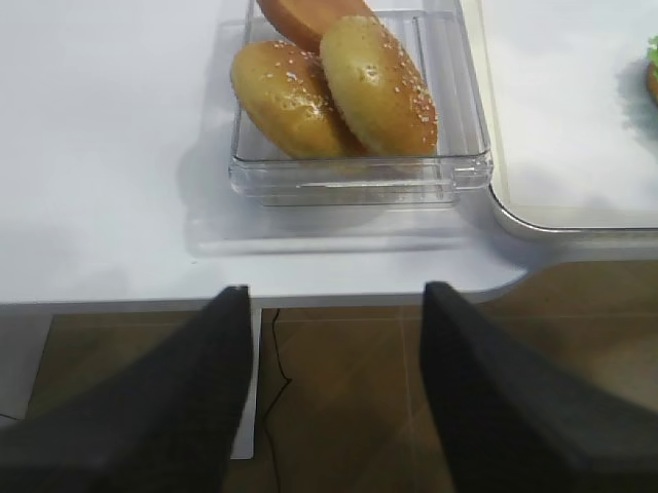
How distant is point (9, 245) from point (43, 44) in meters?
0.186

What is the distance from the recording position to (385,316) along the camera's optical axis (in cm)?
112.5

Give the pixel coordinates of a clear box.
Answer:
(360, 174)

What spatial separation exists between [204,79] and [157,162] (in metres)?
0.081

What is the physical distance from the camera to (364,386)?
104.0 centimetres

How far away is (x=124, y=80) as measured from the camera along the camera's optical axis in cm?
37.7

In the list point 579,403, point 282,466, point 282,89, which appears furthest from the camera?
point 282,466

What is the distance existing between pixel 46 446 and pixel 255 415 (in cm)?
103.0

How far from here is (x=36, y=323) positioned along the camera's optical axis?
1.116m

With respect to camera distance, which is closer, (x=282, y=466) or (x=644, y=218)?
(x=644, y=218)

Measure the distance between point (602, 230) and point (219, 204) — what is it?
0.220 metres

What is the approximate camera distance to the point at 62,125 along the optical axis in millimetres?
353

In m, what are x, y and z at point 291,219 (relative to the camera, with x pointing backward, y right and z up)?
(-0.308, -0.024, 0.002)

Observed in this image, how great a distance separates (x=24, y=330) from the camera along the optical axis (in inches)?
42.32

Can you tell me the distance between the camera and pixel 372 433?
3.253 feet

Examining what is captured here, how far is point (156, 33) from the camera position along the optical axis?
1.327 feet

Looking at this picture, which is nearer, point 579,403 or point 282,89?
point 579,403

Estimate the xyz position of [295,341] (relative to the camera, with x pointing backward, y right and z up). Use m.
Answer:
(-1.102, -0.076, -0.259)
